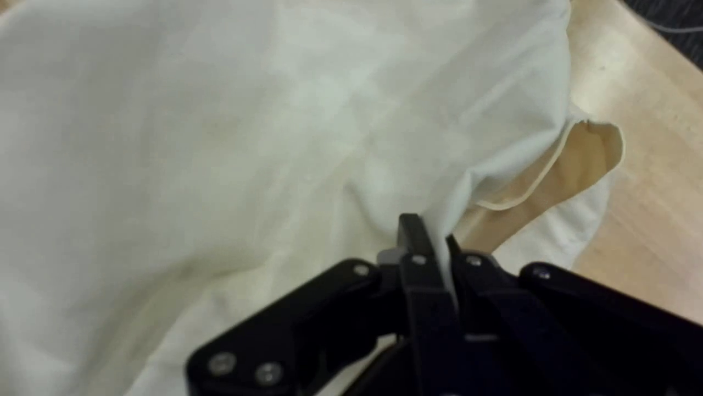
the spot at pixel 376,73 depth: 221 millimeters.
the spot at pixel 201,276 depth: 206 millimeters.
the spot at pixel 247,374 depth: 81 millimeters.
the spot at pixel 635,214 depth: 253 millimeters.
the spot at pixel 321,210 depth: 212 millimeters.
